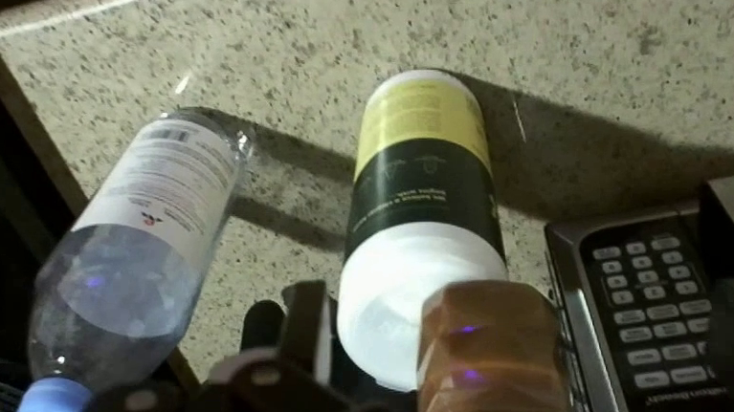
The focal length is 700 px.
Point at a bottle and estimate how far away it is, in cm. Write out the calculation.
Location: (118, 280)
Endpoints: (52, 254), (194, 306)
Size in the image = √((194 − 52)² + (306 − 254)²) = 151 px
Physical size ≈ 7.7 cm
Depth = focal length × physical size / size in the image = 700 × 7.7 / 151 = 35.7 cm
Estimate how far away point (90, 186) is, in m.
0.543
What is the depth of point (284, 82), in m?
0.488
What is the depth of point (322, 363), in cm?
13.1
